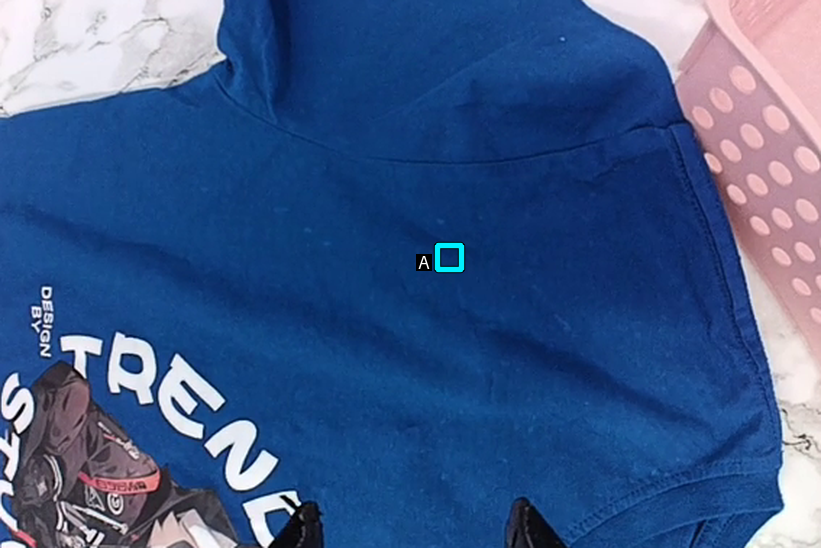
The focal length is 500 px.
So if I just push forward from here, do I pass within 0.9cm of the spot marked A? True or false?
False.
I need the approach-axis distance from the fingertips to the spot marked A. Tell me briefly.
Looks like 10.3cm.
